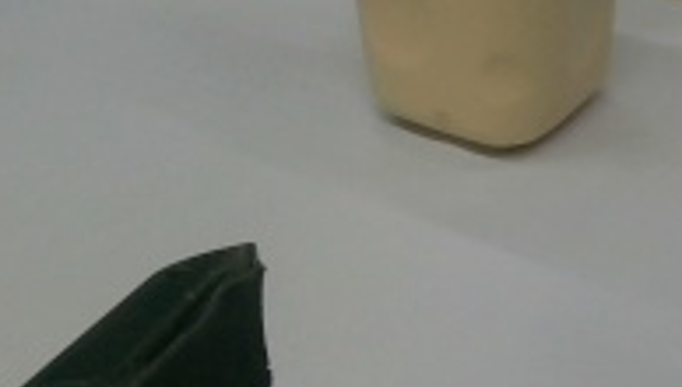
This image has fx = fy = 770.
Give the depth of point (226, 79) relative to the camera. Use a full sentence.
The distance between the lens and point (226, 79) is 37.7 cm.
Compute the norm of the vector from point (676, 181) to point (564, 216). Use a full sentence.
The distance from point (676, 181) to point (564, 216) is 4.7 cm.
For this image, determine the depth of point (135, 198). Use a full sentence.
Seen from the camera, point (135, 198) lies at a depth of 30.1 cm.
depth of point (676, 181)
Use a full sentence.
Point (676, 181) lies at roughly 26.3 cm from the camera.
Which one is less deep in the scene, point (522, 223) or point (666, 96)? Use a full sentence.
Point (522, 223) and point (666, 96) differ in depth, and the closer of them is point (522, 223).
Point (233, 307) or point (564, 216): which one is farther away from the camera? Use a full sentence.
As for point (233, 307) and point (564, 216), the farther away is point (564, 216).
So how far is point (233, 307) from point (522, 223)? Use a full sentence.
Measured point to point, point (233, 307) and point (522, 223) are 18.3 cm apart.
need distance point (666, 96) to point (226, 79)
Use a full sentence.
Point (666, 96) and point (226, 79) are 20.1 cm apart.
